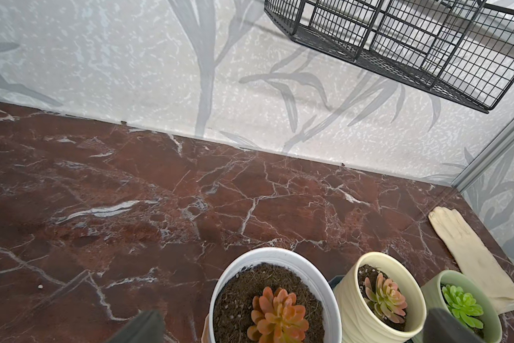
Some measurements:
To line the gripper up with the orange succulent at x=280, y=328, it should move 0.4 in to the left and 6.0 in down.
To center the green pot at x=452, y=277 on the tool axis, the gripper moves 10.0 in to the right and 9.7 in down.
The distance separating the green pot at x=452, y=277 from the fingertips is 17.0 in.
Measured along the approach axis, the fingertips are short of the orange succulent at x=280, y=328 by 4.1 in.
